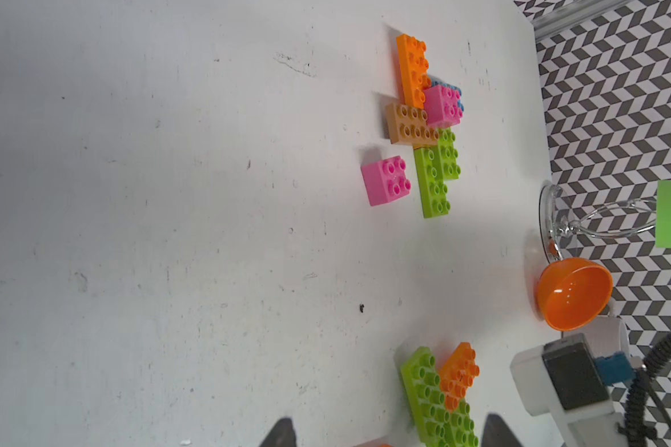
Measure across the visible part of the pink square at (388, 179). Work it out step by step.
Actual size ≈ 3.6 cm
Opposite edges: (365, 186), (405, 175)
Size in pixels = sqrt((405 - 365)^2 + (186 - 175)^2) = 41 px
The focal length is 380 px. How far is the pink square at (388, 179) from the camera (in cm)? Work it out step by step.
Depth = focal length * actual size / size in pixels = 380 * 3.6 / 41 = 33.4 cm
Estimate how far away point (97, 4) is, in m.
0.183
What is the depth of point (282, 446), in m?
0.082
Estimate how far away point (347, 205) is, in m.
0.297
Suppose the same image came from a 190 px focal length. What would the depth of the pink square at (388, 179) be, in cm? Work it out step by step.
Depth = focal length * actual size / size in pixels = 190 * 3.6 / 41 = 16.7 cm
